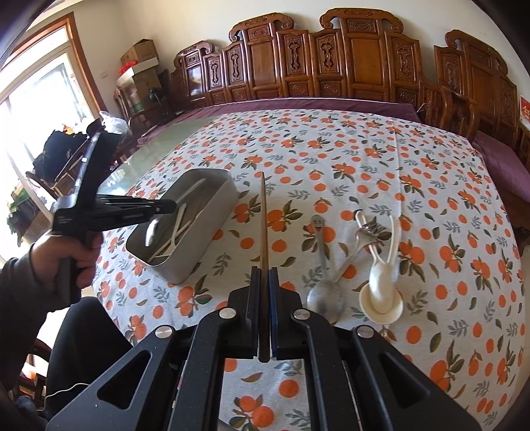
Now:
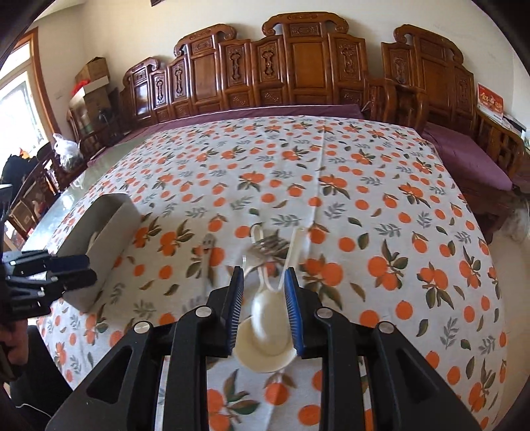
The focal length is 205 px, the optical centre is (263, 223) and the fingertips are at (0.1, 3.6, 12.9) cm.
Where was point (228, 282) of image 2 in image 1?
[343, 256]
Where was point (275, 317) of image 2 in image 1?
[386, 283]
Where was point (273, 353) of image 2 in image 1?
[382, 312]
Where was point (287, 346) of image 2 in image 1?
[392, 307]
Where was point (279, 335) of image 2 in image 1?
[388, 297]
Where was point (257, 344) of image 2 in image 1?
[373, 304]
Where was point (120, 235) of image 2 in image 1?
[220, 209]
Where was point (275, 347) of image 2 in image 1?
[386, 307]
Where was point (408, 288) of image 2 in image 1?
[465, 272]
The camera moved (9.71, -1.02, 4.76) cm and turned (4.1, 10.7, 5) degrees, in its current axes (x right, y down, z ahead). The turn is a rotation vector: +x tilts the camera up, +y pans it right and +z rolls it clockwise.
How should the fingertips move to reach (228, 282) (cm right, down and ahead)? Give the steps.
Same point in image 1: (343, 256)
Lens distortion: too large to triangulate
Estimated depth ≈ 21.6 cm
Right of the camera ≈ -3.9 cm
Down from the camera ≈ 6.4 cm
From the fingertips = (right, down, depth) − fingertips = (-3.9, 6.4, 21.6) − (0.1, 3.6, 12.9) = (-4.0, 2.8, 8.7) cm
Between the fingers? no
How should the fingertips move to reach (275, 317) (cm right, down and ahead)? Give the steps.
Same point in image 1: (386, 283)
Lens distortion: too large to triangulate
Estimated depth ≈ 16.1 cm
Right of the camera ≈ 1.0 cm
Down from the camera ≈ 7.9 cm
From the fingertips = (right, down, depth) − fingertips = (1.0, 7.9, 16.1) − (0.1, 3.6, 12.9) = (0.9, 4.3, 3.2) cm
Between the fingers? no
